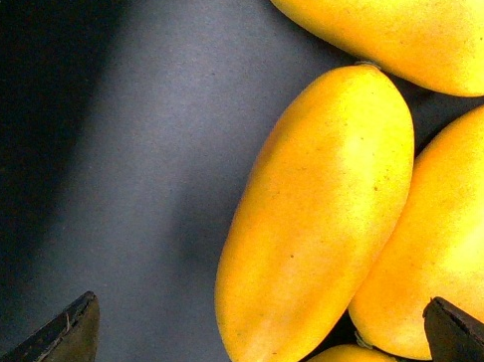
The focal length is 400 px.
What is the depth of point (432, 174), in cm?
13.9
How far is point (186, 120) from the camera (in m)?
0.172
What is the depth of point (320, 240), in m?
0.122
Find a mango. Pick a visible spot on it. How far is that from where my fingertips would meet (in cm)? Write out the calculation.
Where the fingertips would meet: pixel (260, 309), depth ≈ 10.0 cm
Mango: pixel (318, 217), depth ≈ 12.1 cm
Ahead = object depth − fingertip depth = 12.1 − 10.0 = 2.1 cm
Right of the fingertips ≈ 1.9 cm
Down from the fingertips ≈ -2.4 cm
Distance = √(ahead² + right² + down²) = √(2.1² + 1.9² + (-2.4)²) = 3.7 cm
